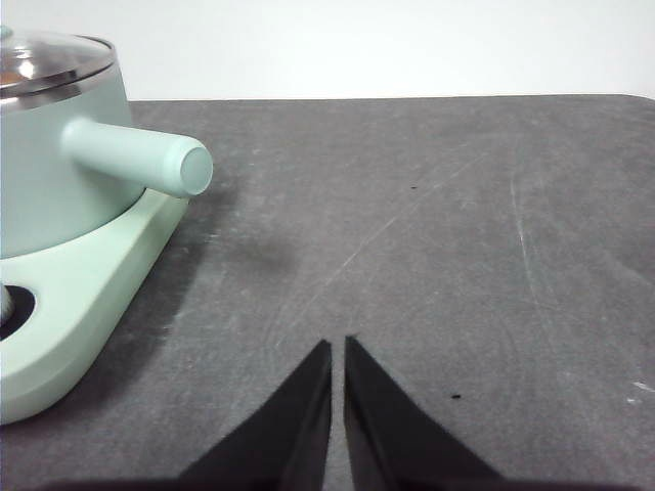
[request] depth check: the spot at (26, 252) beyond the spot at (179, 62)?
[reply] no
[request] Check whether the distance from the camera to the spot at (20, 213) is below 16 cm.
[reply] no
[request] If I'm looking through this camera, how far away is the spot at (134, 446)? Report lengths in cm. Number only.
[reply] 22.8
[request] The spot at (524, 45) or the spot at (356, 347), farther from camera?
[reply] spot at (524, 45)
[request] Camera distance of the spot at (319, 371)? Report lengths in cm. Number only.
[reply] 10.1
